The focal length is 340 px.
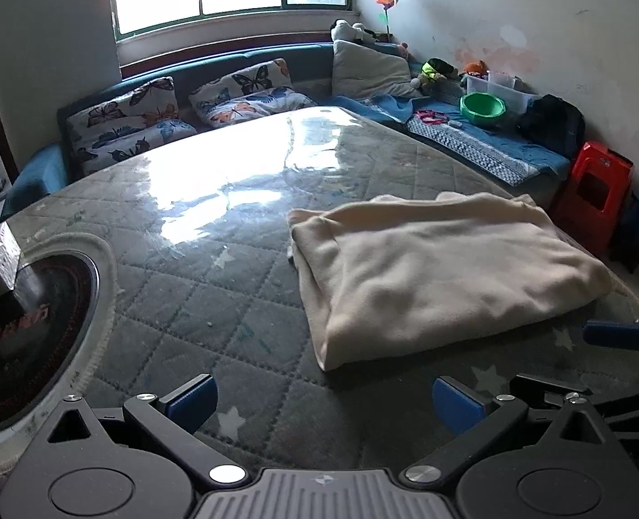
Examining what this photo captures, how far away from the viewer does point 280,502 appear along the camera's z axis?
4.7 cm

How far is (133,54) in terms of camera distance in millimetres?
1747

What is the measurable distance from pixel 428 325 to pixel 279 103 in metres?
1.694

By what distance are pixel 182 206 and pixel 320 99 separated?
5.895 ft

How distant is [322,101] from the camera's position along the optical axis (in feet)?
6.171

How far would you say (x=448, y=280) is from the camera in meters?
0.239

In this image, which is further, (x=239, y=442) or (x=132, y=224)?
(x=132, y=224)

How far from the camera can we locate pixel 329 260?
25.9cm

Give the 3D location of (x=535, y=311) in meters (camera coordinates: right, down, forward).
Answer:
(0.166, 0.035, 0.216)

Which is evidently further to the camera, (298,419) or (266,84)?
(266,84)

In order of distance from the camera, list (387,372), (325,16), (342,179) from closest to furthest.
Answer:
1. (387,372)
2. (342,179)
3. (325,16)

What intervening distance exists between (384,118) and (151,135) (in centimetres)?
115.9

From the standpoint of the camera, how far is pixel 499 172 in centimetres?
126.9

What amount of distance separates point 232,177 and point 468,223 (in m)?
0.284

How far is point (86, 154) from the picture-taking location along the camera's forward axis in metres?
1.264

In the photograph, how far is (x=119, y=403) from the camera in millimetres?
178

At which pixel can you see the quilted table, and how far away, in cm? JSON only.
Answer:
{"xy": [216, 304], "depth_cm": 24.4}

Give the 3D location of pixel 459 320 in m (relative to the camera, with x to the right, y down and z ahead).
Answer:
(0.094, 0.040, 0.208)
